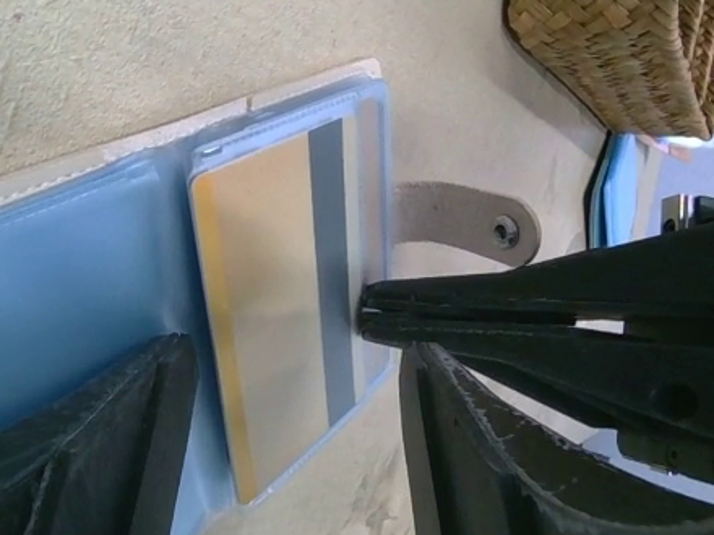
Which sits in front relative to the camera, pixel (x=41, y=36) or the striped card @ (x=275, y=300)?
Pixel (x=41, y=36)
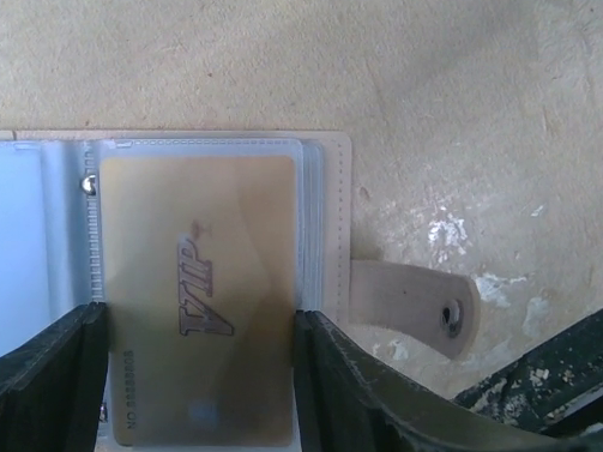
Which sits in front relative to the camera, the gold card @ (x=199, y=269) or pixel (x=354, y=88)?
The gold card @ (x=199, y=269)
